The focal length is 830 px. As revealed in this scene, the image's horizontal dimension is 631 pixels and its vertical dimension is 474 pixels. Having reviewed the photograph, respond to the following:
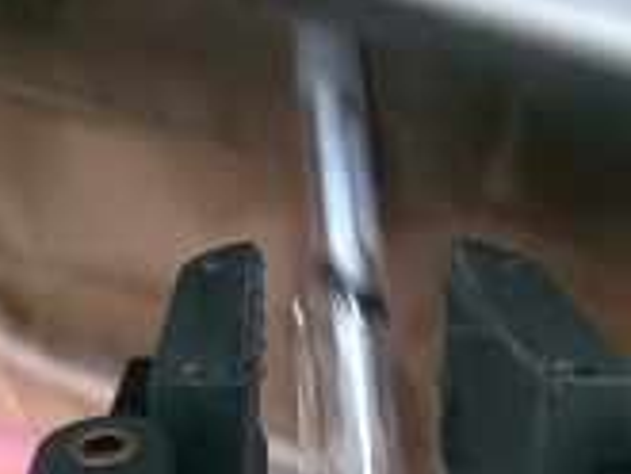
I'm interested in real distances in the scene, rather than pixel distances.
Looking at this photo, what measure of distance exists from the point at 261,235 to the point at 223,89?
0.030 metres

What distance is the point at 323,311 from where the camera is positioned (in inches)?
5.47

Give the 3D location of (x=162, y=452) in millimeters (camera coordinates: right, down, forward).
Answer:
(-13, 18, 67)

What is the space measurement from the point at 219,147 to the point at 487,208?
1.94 inches

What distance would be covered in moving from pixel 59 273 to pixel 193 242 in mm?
24

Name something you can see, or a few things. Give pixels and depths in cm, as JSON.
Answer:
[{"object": "pen", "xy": [342, 246], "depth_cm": 14.2}]

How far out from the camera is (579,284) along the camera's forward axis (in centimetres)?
13.7

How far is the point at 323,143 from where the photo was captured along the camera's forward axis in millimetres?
149

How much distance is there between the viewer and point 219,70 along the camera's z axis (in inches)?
6.24

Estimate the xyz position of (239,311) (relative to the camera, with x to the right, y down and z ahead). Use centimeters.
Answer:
(-0.8, 0.8, 8.5)

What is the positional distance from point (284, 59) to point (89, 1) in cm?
4.1

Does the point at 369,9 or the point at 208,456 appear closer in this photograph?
the point at 208,456

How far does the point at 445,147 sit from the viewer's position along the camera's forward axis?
5.88 inches

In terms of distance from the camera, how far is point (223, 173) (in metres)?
0.151

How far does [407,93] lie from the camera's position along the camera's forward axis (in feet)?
0.506

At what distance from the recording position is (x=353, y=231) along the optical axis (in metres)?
0.143

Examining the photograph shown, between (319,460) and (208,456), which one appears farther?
(319,460)

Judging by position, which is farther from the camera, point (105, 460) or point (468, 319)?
point (468, 319)
